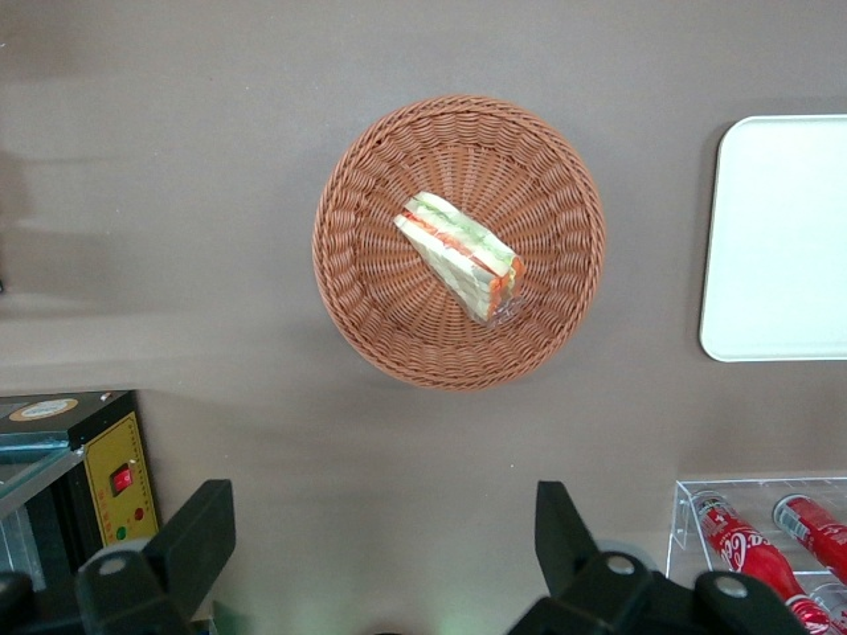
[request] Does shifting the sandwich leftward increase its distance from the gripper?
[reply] No
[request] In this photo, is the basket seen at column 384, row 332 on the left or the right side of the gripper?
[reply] Left
